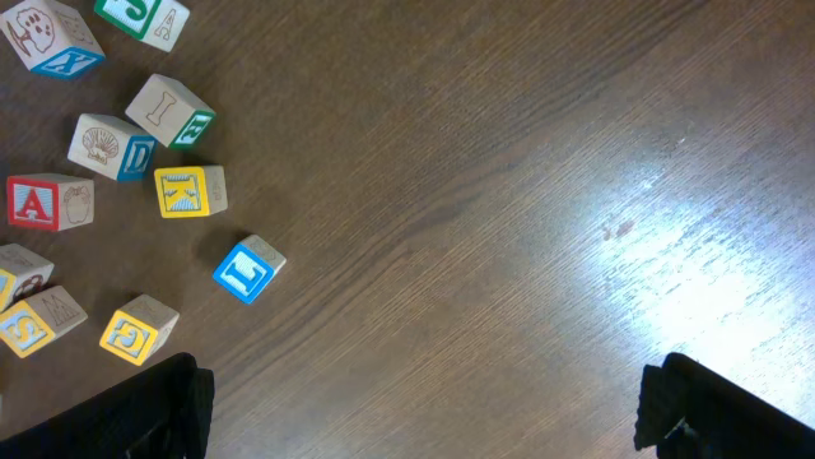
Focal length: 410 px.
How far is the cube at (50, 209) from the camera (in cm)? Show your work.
Actual size ≈ 3.6 cm
Opposite edges: (50, 174), (50, 230)
Size in the image = 230 - 174 = 56 px
Distance from the camera = focal length × actual size / size in the image = 410 × 3.6 / 56 = 26.4 cm
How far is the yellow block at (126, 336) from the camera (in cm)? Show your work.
Actual size ≈ 3.1 cm
Opposite edges: (107, 327), (150, 348)
Size in the image = √((150 - 107)² + (348 - 327)²) = 48 px
Distance from the camera = focal length × actual size / size in the image = 410 × 3.1 / 48 = 26.5 cm
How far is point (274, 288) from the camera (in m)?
0.301
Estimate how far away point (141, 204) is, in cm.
28.7
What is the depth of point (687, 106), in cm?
28.4
